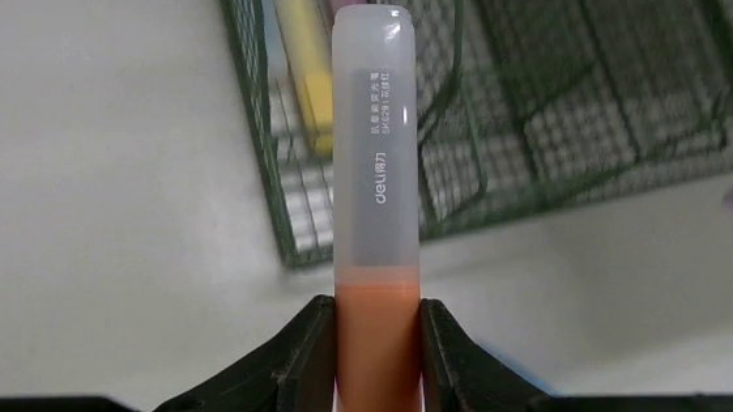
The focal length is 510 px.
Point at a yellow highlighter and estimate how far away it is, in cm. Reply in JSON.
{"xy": [306, 42], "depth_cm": 30.1}
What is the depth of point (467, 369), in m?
0.09
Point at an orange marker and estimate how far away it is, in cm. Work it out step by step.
Position in the image: (375, 97)
Opposite edges: (333, 219), (417, 218)
Apparent span = sqrt((417 - 333)^2 + (219 - 218)^2) = 84 px
Physical span: about 2.4 cm
Depth = focal length * physical span / apparent span = 510 * 2.4 / 84 = 14.6 cm
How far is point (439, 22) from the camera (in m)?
0.35
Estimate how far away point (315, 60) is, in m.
0.30
